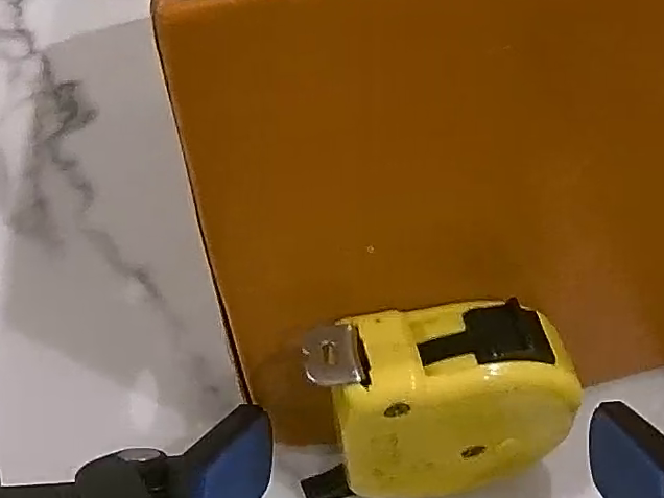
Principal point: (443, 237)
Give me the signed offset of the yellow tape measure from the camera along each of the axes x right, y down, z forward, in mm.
(3, 30, 135)
